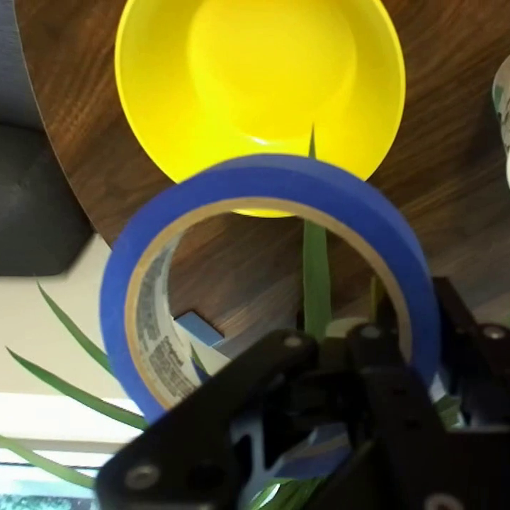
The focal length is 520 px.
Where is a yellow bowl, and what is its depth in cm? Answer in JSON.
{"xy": [243, 71], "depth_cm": 37.0}
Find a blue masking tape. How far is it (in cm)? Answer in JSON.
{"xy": [297, 185], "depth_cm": 13.5}
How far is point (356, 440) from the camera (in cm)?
10.8
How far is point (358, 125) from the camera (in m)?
0.360
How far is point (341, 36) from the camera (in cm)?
34.9
